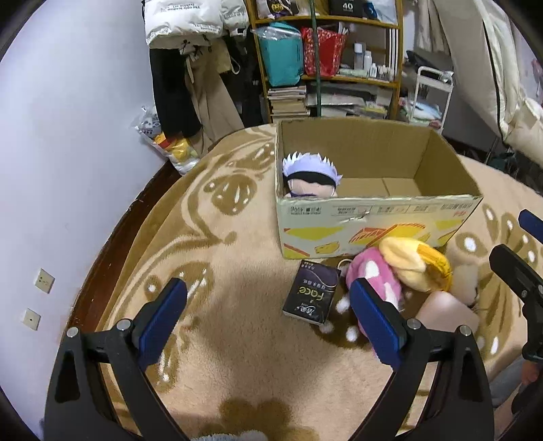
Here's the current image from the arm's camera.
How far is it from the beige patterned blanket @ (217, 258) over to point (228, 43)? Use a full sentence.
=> The beige patterned blanket @ (217, 258) and point (228, 43) sit about 106.6 cm from each other.
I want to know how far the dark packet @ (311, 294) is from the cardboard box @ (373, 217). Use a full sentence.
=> A string stretched from the dark packet @ (311, 294) to the cardboard box @ (373, 217) would measure 10.0 cm.
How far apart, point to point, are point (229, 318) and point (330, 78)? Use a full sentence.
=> As the crow flies, point (229, 318) to point (330, 78) is 103.6 cm.
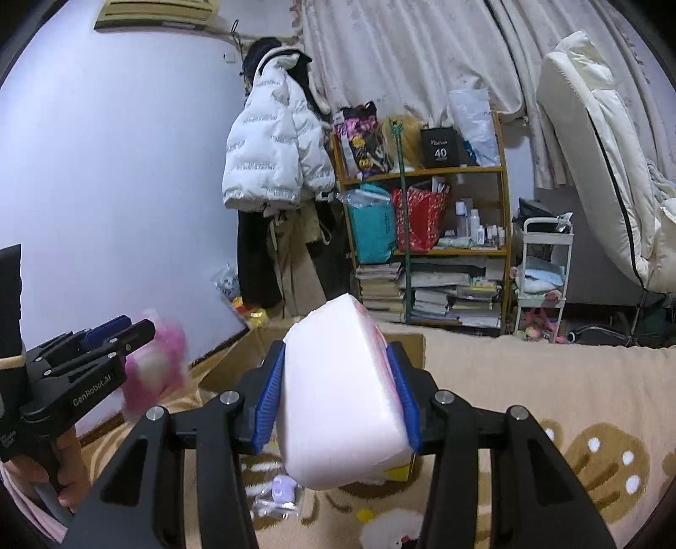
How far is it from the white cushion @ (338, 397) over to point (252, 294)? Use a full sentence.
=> The white cushion @ (338, 397) and point (252, 294) sit about 112.7 cm from each other.
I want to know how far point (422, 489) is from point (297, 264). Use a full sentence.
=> A string stretched from point (422, 489) to point (297, 264) would measure 105.9 cm.
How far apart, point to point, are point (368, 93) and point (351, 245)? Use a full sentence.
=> As the crow flies, point (368, 93) to point (351, 245) is 77.2 cm.
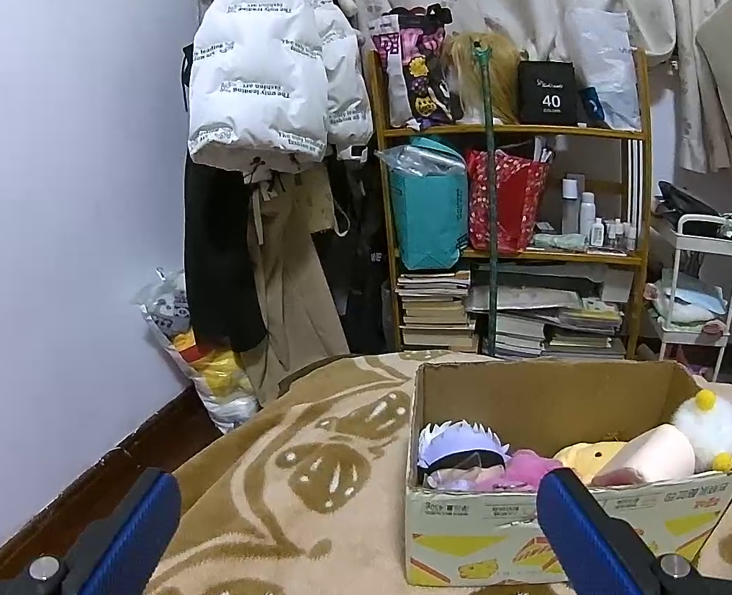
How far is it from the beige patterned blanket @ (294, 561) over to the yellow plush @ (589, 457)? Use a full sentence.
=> The beige patterned blanket @ (294, 561) and the yellow plush @ (589, 457) sit about 26.3 cm from each other.
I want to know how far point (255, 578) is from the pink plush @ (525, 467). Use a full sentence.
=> A string stretched from point (255, 578) to the pink plush @ (525, 467) would measure 23.5 cm.
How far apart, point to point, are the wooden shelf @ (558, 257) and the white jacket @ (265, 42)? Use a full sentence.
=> As the crow flies, the wooden shelf @ (558, 257) to the white jacket @ (265, 42) is 84.3 cm.
